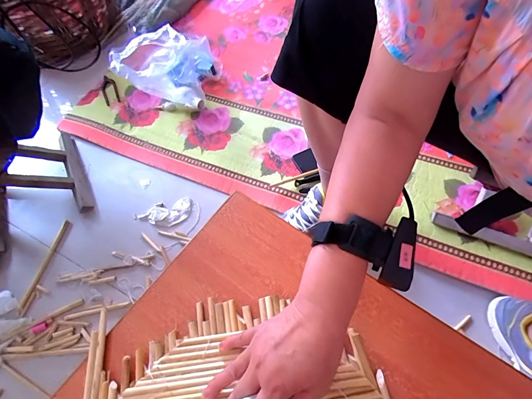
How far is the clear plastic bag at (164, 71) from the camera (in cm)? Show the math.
Edge pixels: (110, 51), (205, 99)
Real size ≈ 28.2 cm
Size in the image = √((205 - 110)² + (99 - 51)²) = 106 px
Focal length ≈ 300 px
Depth = focal length × real size / size in the image = 300 × 28.2 / 106 = 79.8 cm
